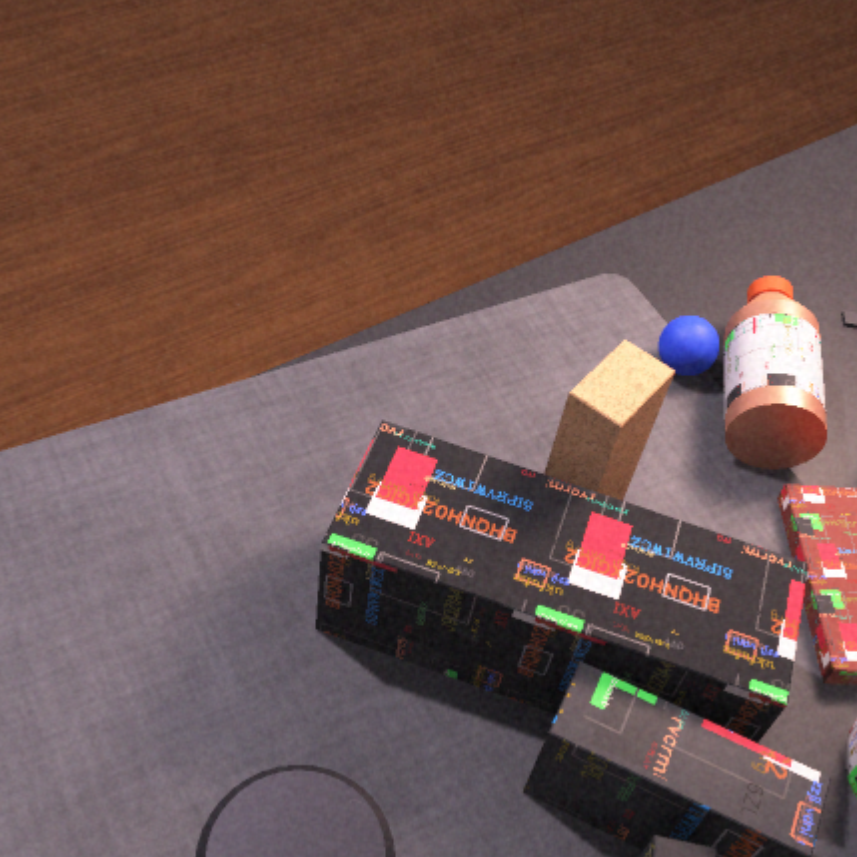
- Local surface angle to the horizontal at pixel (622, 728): 0 degrees
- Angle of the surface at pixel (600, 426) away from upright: 1 degree
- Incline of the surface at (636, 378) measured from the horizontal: 0 degrees
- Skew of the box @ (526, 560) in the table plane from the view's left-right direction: 19 degrees
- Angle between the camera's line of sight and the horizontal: 50 degrees
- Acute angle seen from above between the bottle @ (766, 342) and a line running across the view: 81 degrees
